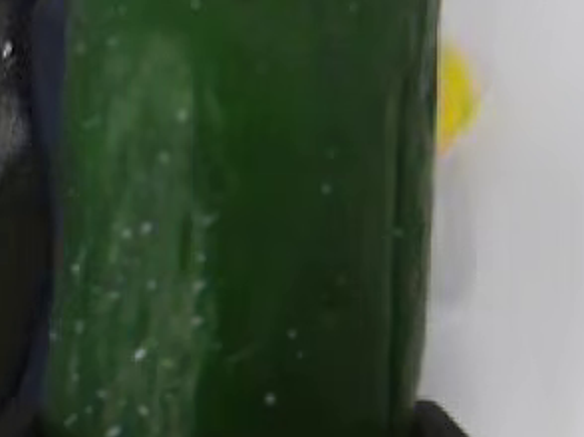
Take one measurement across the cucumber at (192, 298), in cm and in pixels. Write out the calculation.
Actual size ≈ 4.2 cm
Edges: (56, 290), (423, 312)
Size in pixels = √((423 − 56)² + (312 − 290)²) = 368 px
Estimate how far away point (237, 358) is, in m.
0.096
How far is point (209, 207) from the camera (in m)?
0.096
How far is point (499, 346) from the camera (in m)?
0.395
